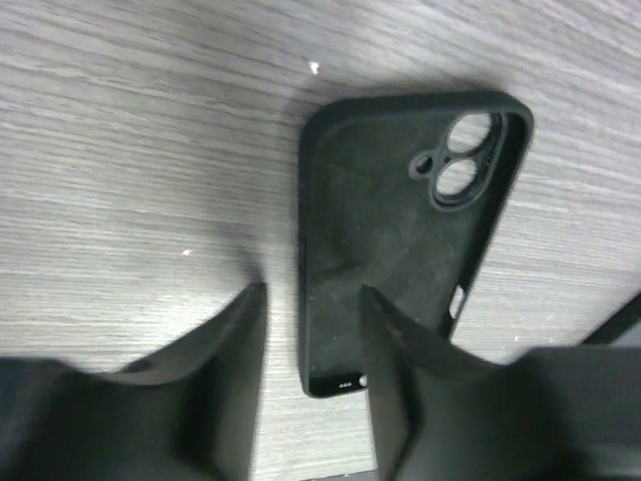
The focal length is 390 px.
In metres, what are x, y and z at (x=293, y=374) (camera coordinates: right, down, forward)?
(-0.014, 0.067, 0.200)

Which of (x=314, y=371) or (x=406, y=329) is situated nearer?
(x=406, y=329)

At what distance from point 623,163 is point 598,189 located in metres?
0.013

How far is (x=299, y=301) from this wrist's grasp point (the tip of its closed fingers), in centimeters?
1.4

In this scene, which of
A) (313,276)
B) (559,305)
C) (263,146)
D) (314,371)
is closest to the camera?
(263,146)

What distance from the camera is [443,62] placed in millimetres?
113

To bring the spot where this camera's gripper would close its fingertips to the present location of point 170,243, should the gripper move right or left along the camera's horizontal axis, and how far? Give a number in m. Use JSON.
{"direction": "left", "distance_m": 0.046}

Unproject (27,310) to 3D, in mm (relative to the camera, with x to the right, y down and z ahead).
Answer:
(-100, 23, 132)

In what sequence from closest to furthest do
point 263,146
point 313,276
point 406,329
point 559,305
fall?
point 406,329, point 263,146, point 313,276, point 559,305

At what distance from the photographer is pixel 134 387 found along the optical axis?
0.043 m

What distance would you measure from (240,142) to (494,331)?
0.183 meters

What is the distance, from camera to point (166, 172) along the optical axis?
4.47 inches

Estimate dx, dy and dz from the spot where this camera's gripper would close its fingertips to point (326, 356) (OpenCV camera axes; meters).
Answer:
(0.006, 0.037, 0.042)

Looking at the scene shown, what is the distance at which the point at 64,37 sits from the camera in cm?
8.7

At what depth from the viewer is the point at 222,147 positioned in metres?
0.113

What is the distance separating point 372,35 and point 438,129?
3.6 cm

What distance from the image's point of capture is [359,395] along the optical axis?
0.232 meters

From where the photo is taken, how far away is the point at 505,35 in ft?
0.370

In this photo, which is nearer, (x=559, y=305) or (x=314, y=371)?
(x=314, y=371)

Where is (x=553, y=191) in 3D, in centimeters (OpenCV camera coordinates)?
(9.6, -2.1, 16.1)

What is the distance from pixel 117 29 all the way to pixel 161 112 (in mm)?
21

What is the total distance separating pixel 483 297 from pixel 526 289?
26mm

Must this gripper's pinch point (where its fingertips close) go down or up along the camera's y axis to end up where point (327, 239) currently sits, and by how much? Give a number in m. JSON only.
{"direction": "up", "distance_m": 0.019}

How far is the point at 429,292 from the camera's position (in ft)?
0.580

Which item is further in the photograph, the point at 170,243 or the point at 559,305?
the point at 559,305

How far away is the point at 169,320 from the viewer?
0.499 feet

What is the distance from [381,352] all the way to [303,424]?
0.561 ft
